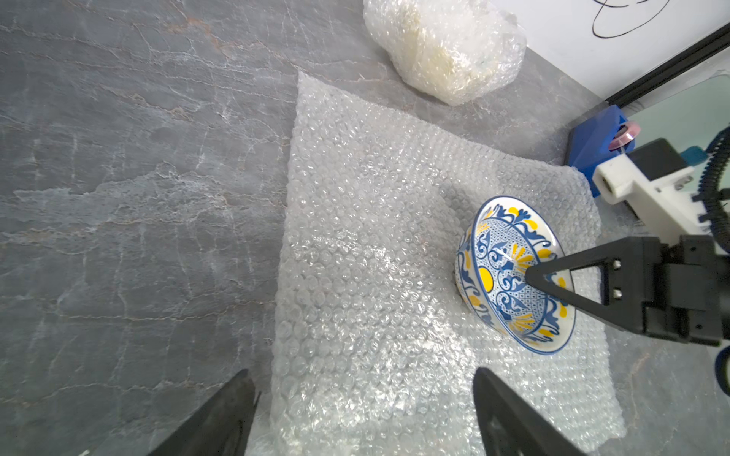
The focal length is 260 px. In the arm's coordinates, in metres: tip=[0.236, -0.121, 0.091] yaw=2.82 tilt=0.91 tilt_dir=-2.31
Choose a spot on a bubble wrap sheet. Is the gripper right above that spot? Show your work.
Bubble wrap sheet: at (381, 342)
Going straight down, the gripper lands at: (301, 353)
Gap right in the picture ≈ 0.059 m
Gap up in the picture ≈ 0.005 m
Picture right, in the arm's axes = (cos(yaw), sin(yaw)) = (cos(2.82), sin(2.82)) = (-0.949, 0.316)
Picture up, in the arm's axes = (-sin(yaw), cos(yaw)) = (-0.316, -0.949)
Move = gap right · picture right + gap up · picture up = 0.059 · (-0.949, 0.316) + 0.005 · (-0.316, -0.949) = (-0.058, 0.014) m
New position = tip + move = (0.236, -0.121) + (-0.058, 0.014) = (0.178, -0.107) m
Distance to move = √((-0.058)² + 0.014²) = 0.060 m
Lined up (within 0.02 m)? 0.060 ≥ 0.02, so no
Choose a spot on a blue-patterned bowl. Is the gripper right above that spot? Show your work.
Blue-patterned bowl: at (508, 241)
Going straight down, the gripper lands at: (301, 353)
Gap right in the picture ≈ 0.181 m
Gap up in the picture ≈ 0.087 m
Picture right, in the arm's axes = (cos(yaw), sin(yaw)) = (cos(2.82), sin(2.82)) = (-0.949, 0.316)
Picture up, in the arm's axes = (-sin(yaw), cos(yaw)) = (-0.316, -0.949)
Move = gap right · picture right + gap up · picture up = 0.181 · (-0.949, 0.316) + 0.087 · (-0.316, -0.949) = (-0.199, -0.025) m
New position = tip + move = (0.236, -0.121) + (-0.199, -0.025) = (0.037, -0.146) m
Distance to move = √((-0.199)² + (-0.025)²) = 0.201 m
Lined up (within 0.02 m)? 0.201 ≥ 0.02, so no
